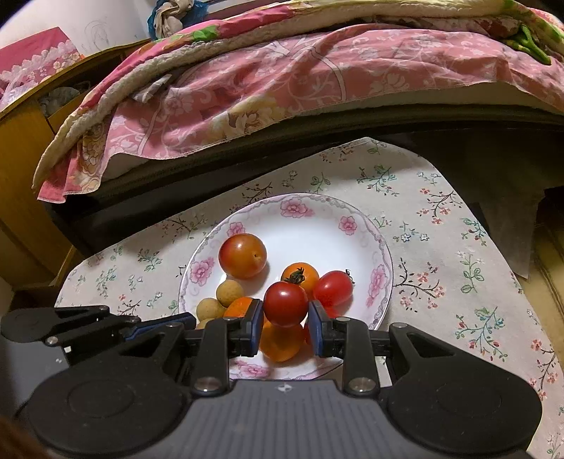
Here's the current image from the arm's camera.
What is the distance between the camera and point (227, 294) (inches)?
8.3 inches.

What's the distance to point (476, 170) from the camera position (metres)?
Somewhere near 0.318 metres.

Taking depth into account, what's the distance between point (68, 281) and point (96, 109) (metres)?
roughly 0.276 metres

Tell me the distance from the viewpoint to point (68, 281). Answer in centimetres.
About 32.3 centimetres from the camera.

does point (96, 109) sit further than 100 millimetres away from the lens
Yes.

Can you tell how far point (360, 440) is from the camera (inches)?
Roughly 1.5 inches from the viewpoint.

